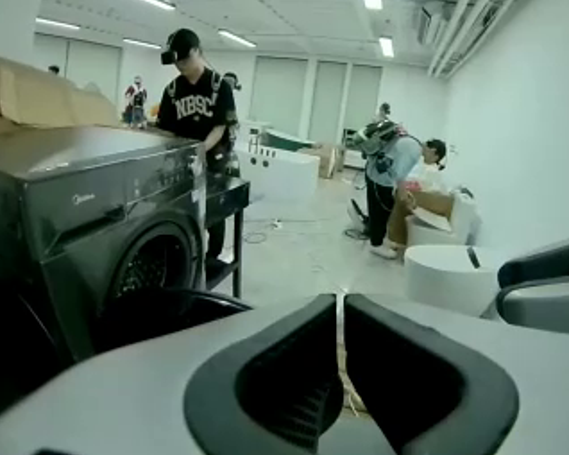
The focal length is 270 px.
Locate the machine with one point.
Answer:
(83, 230)

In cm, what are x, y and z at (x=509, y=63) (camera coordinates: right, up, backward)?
(204.0, 142.8, -162.7)

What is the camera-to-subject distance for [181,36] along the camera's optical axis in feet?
4.031

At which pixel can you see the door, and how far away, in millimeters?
(163, 310), 457 millimeters

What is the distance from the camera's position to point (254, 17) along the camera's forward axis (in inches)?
150.60

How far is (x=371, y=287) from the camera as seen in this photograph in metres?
2.094

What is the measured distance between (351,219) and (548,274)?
3326mm

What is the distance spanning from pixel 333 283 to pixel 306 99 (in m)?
3.617

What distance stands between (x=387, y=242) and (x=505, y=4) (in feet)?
8.392

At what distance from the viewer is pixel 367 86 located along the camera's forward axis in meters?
4.082

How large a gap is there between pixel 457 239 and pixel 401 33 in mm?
3477

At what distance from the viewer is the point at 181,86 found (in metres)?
1.488

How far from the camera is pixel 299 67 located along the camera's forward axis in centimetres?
436.1

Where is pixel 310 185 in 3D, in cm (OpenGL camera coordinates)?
(36.6, 60.0, -384.9)

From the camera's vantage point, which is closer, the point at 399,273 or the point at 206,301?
the point at 206,301

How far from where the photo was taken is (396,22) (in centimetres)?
301.3

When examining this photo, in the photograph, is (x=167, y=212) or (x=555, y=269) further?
(x=167, y=212)

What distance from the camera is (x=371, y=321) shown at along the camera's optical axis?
0.090 m

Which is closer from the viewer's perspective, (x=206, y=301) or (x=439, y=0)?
(x=206, y=301)
